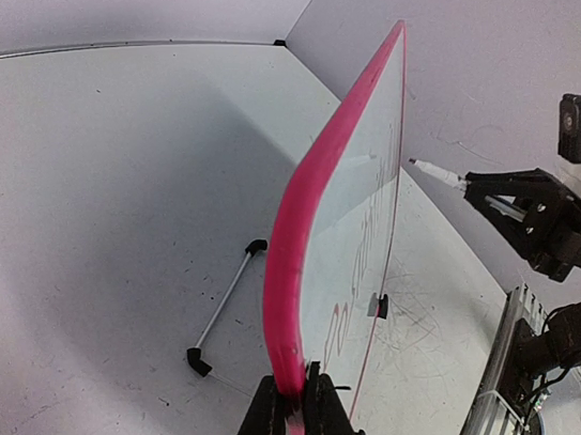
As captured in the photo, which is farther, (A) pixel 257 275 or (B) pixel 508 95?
(B) pixel 508 95

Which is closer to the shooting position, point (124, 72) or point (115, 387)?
point (115, 387)

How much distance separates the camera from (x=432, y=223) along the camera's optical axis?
0.611m

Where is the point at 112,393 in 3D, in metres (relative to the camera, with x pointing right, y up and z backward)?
(-0.134, -0.134, -0.231)

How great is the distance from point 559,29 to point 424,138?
1.106ft

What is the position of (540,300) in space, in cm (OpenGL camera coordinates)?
(50.5, -17.5, -60.6)

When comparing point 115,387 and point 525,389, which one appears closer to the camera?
point 115,387

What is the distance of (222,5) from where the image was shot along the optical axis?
57.6cm

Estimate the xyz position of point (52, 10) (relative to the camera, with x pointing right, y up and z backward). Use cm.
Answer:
(-33.1, 28.1, -37.1)

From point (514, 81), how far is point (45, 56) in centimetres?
73.7

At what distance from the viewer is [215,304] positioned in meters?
0.324

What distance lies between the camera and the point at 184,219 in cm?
36.0

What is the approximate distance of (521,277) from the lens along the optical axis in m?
0.615

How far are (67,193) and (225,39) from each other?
0.491 metres

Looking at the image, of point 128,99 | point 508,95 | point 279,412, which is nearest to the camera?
point 279,412

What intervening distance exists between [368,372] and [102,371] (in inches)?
10.26

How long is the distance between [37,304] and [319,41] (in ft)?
2.365

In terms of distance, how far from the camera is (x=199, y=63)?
542 mm

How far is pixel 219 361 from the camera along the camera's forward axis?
0.292 metres

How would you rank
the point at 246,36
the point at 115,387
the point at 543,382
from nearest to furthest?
the point at 115,387, the point at 543,382, the point at 246,36

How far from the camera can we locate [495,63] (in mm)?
531

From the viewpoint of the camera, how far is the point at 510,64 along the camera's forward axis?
516 millimetres

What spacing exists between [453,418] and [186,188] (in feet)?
1.371
